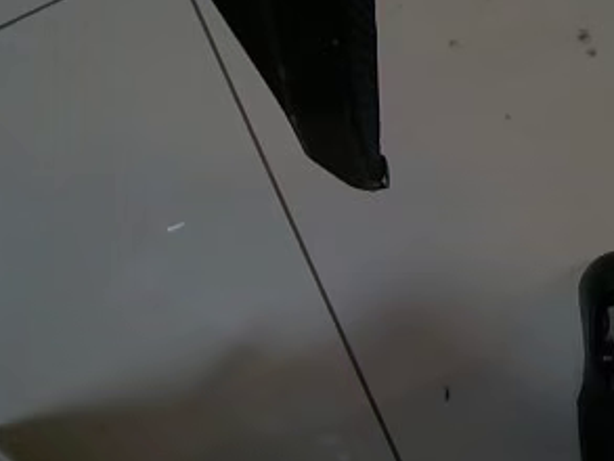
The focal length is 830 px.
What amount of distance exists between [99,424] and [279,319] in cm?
15.1

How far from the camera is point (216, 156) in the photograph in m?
0.676

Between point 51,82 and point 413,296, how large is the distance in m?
0.339

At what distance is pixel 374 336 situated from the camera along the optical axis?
2.037 ft

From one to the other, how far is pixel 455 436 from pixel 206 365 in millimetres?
191

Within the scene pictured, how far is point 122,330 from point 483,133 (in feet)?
1.019

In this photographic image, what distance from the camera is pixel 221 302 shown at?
64.7 centimetres

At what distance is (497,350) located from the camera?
0.601 meters

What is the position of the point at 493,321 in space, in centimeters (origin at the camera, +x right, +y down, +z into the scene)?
(13.6, 6.8, 60.7)

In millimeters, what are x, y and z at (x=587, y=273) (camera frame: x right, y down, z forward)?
(202, 32, 591)

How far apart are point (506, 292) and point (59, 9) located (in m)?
0.430

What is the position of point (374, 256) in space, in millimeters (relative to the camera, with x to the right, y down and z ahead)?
(50, 21, 636)

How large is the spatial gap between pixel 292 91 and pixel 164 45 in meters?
0.642

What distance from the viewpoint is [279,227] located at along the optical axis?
2.143 ft

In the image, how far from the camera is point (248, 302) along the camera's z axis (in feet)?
2.110

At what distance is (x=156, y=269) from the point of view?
0.662m

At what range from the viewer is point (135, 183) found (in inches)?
26.82

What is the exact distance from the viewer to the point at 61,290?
66.2cm
